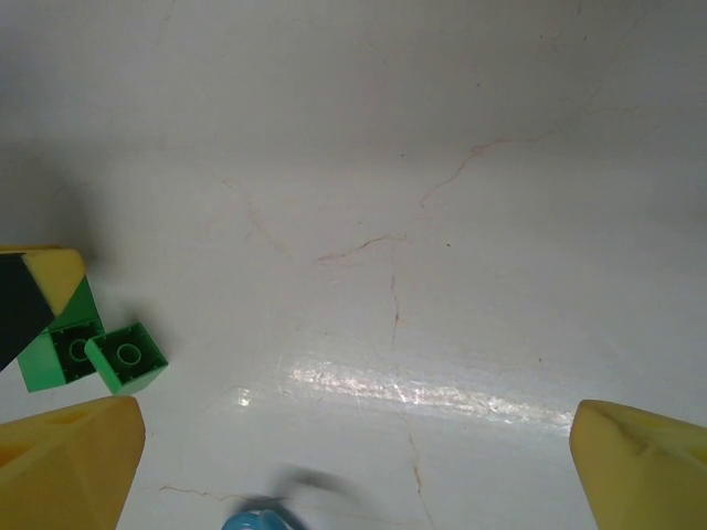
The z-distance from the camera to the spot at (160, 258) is 24 cm.
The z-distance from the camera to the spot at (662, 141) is 14 cm.
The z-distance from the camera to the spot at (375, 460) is 21 cm.
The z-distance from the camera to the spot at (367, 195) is 19 cm.
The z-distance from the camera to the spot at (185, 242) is 23 cm.
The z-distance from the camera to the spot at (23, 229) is 28 cm.
